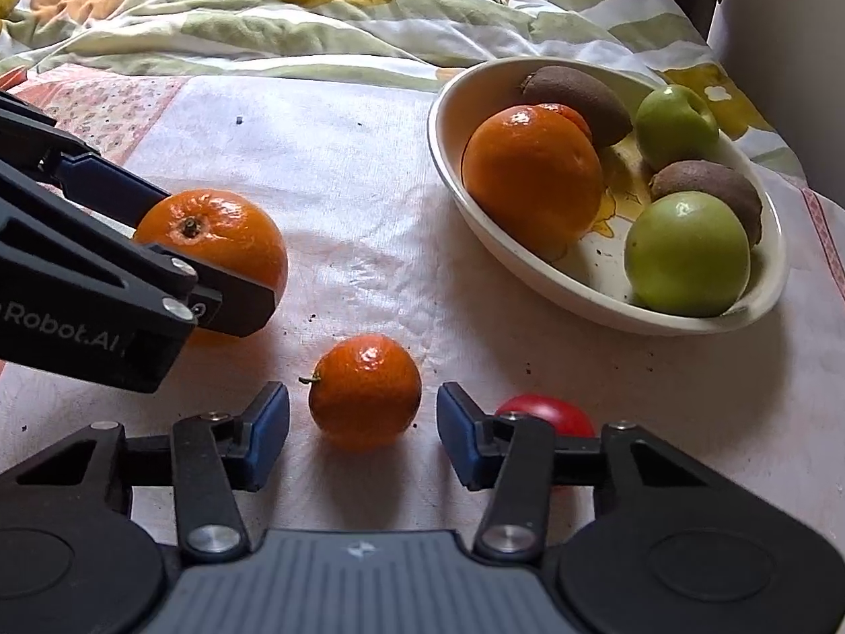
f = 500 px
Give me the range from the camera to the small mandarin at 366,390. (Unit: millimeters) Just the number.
131
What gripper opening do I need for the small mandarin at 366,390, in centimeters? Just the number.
3.1
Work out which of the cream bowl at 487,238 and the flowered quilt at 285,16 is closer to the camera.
cream bowl
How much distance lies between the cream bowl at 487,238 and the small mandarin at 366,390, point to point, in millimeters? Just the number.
90
